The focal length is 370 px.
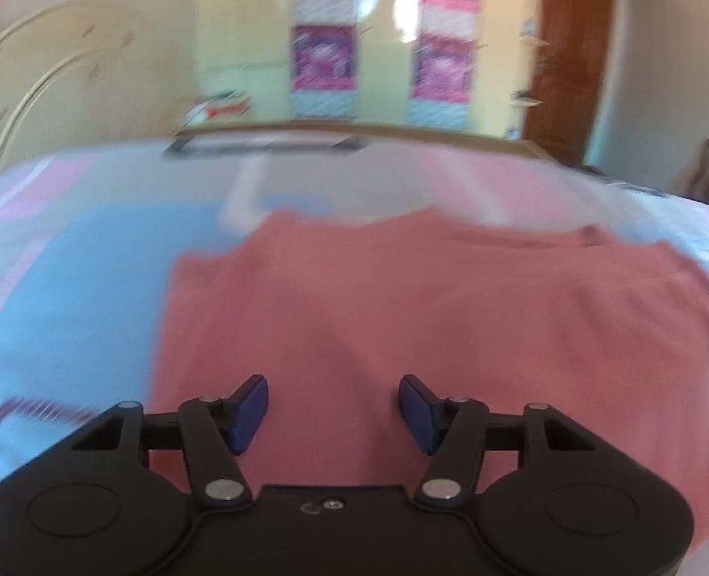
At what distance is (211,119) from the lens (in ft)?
5.965

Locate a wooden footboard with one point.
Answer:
[392,132]

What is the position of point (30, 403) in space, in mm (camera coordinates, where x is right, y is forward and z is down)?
(-175, 133, 62)

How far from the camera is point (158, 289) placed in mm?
215

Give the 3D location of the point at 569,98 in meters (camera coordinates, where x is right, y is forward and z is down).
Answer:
(1.923, 2.542, -1.686)

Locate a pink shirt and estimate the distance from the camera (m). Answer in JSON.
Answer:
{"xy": [417, 318], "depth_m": 0.196}

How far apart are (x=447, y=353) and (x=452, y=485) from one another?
0.116m

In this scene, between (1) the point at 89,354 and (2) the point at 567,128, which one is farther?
(2) the point at 567,128

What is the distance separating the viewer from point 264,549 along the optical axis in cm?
4.7

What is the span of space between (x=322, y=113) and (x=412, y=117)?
591 millimetres

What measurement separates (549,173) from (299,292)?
0.407m

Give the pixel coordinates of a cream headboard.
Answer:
(21, 95)

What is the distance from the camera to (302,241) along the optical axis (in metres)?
0.250

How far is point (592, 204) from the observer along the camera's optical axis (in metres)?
0.374

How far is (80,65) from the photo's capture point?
29.99 inches

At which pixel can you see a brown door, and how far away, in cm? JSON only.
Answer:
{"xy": [570, 61], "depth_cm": 230.3}

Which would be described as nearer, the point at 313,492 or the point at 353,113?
the point at 313,492

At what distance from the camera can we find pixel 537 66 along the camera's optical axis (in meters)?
2.363

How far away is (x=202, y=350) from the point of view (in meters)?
0.167

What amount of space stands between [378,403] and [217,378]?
2.83 inches

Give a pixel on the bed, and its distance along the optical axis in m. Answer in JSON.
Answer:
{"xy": [61, 278], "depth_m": 0.210}

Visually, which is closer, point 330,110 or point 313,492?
point 313,492
